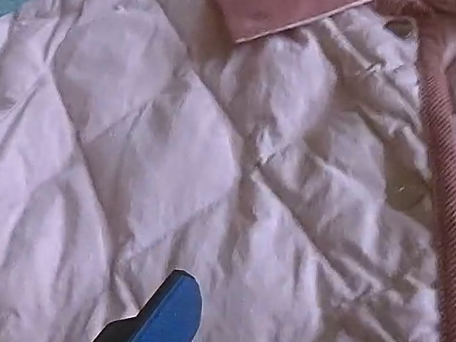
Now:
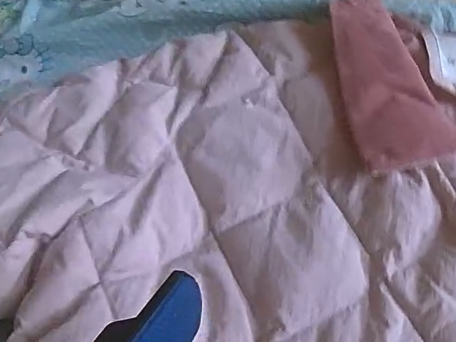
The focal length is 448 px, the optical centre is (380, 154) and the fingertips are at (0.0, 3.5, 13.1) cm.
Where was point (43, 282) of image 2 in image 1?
out of view
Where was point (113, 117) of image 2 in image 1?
out of view
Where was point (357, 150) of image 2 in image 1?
[224, 23]
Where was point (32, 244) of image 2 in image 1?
out of view
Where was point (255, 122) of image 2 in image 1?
[124, 25]
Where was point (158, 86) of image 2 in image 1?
[41, 20]
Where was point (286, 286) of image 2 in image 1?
[136, 188]
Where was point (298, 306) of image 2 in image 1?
[149, 210]
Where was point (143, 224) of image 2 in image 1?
[7, 150]
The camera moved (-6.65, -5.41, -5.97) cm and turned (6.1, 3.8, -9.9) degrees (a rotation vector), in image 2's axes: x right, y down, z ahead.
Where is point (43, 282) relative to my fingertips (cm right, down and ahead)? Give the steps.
In image 1: out of view, so can't triangulate
Estimated depth ≈ 17.1 cm
Right of the camera ≈ -16.9 cm
Down from the camera ≈ 6.4 cm
From the fingertips = (right, down, depth) - fingertips = (-16.9, 6.4, 17.1) - (0.0, 3.5, 13.1) = (-16.9, 2.9, 4.0) cm
Between the fingers? no
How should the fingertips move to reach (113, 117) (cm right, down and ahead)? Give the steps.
In image 1: out of view, so can't triangulate
Estimated depth ≈ 24.8 cm
Right of the camera ≈ -17.0 cm
Down from the camera ≈ -2.4 cm
From the fingertips = (right, down, depth) - fingertips = (-17.0, -2.4, 24.8) - (0.0, 3.5, 13.1) = (-17.0, -5.9, 11.7) cm
Between the fingers? no
